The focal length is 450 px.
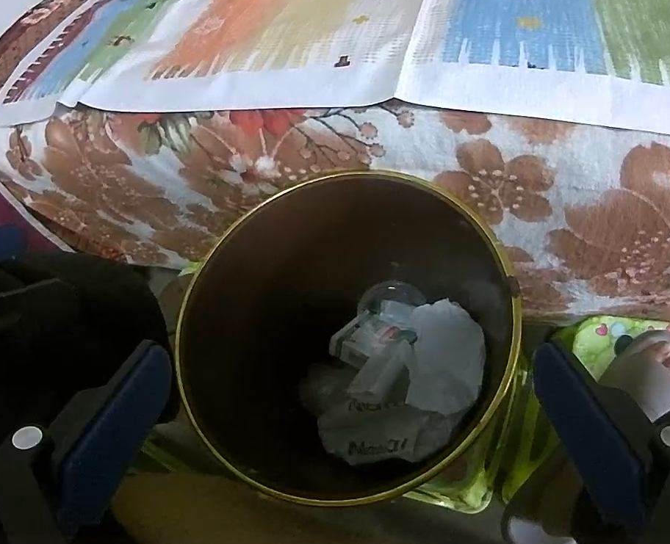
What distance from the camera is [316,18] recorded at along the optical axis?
375 millimetres

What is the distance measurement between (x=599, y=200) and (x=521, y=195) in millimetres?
60

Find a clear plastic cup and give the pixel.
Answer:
(388,304)

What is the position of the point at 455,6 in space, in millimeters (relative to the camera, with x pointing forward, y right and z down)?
(322, 101, -221)

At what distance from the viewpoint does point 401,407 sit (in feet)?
1.280

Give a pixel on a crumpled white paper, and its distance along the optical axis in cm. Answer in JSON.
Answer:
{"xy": [447, 355], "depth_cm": 39.1}

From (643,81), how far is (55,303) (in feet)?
1.166

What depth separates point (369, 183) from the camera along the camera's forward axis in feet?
1.142

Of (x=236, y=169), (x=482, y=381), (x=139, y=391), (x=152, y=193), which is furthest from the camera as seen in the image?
(x=152, y=193)

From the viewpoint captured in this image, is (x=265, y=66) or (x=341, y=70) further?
(x=265, y=66)

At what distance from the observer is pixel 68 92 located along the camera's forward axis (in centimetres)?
43.8

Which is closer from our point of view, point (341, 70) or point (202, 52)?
point (341, 70)

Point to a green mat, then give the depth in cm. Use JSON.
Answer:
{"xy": [613, 336], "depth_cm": 44.6}

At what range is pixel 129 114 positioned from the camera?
41.6cm

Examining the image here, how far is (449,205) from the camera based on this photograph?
0.313 metres

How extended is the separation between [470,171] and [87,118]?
0.424 m

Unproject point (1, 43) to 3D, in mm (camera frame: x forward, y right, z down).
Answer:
(685, -738, -464)

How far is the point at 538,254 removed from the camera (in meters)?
0.364

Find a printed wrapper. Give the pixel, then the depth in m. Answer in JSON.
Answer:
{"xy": [376, 435], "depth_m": 0.393}

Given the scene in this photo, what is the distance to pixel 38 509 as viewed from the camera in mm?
52

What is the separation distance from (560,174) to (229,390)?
30.9 cm
